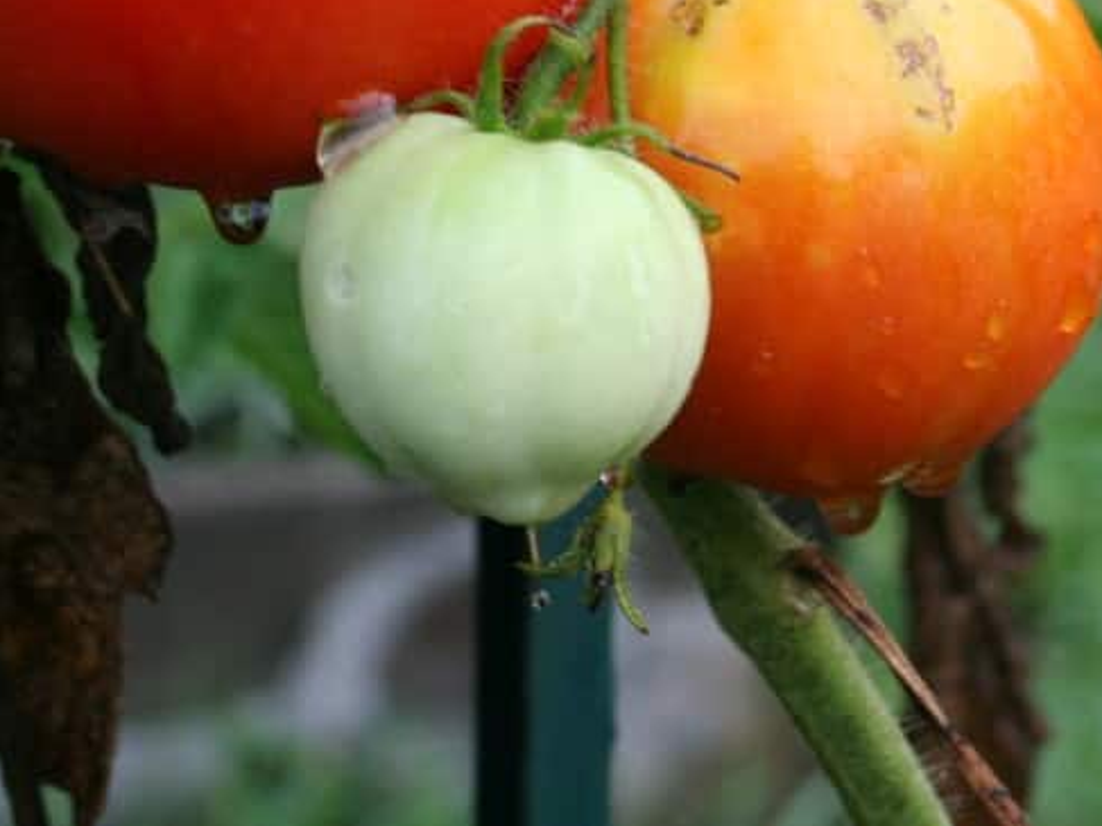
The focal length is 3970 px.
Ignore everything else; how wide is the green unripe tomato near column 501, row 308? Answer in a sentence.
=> I'd estimate 1.6 inches.
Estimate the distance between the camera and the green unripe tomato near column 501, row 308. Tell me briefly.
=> Looks like 15.2 inches.
